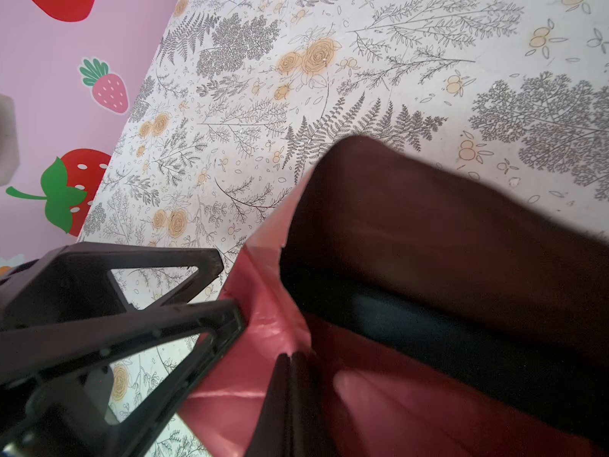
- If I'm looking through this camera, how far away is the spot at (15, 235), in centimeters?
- 42.6 centimeters
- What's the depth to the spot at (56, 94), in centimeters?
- 41.8 centimeters
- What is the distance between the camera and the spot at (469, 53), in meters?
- 0.226 meters
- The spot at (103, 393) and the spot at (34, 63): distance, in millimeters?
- 539 millimeters
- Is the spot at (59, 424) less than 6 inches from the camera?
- yep
